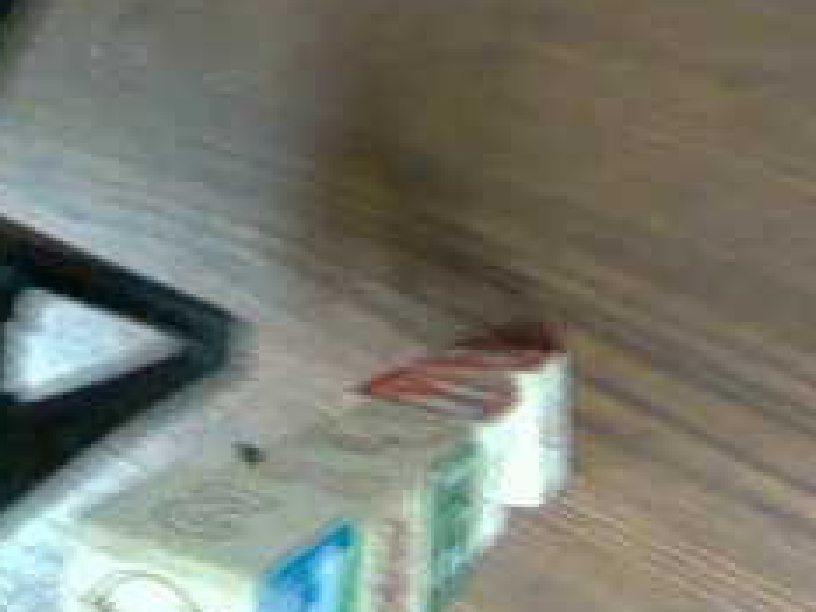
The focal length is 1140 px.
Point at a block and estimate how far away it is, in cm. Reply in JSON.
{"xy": [215, 547], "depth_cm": 14.7}
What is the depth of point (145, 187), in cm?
32.3
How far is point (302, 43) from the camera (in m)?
0.295
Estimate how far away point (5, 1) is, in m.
0.200
